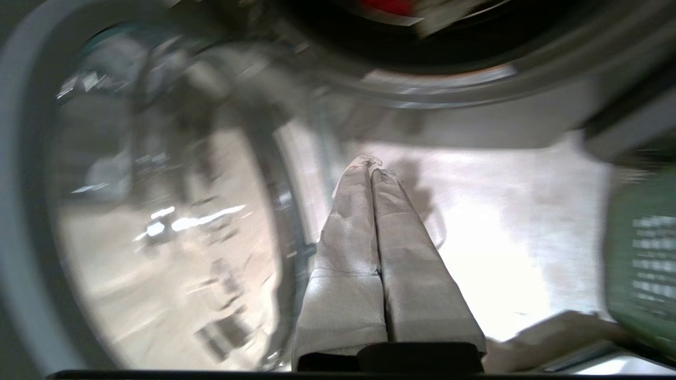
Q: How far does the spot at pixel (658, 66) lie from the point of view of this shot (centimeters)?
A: Approx. 50.9 cm
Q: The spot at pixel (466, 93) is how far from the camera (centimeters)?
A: Approx. 58.8 cm
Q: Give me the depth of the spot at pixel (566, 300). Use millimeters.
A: Approx. 795 mm
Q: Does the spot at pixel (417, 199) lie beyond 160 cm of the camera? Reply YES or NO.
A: NO
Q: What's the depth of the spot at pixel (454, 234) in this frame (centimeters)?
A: Approx. 87.1 cm
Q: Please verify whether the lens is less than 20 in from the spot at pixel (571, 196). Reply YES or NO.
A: NO
